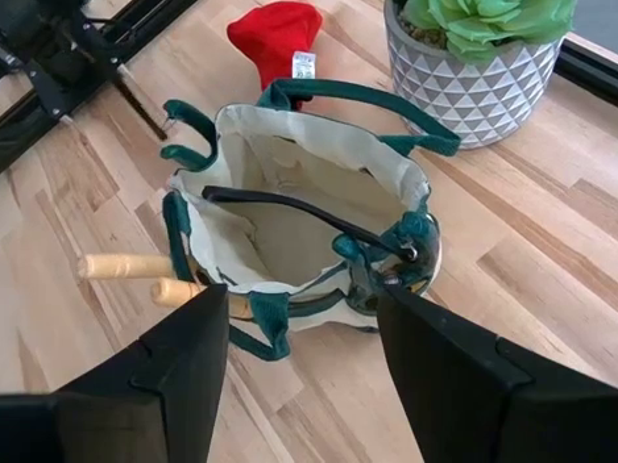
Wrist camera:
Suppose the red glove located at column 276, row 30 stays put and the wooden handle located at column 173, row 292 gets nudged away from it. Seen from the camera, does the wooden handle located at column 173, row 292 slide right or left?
Left.
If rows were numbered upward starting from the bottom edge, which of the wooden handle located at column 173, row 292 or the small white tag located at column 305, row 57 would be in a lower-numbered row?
The wooden handle.
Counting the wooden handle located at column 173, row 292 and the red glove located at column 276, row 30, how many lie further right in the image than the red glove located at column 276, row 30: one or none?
None.
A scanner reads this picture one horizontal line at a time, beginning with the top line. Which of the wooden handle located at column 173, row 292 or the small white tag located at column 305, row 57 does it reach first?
The small white tag.
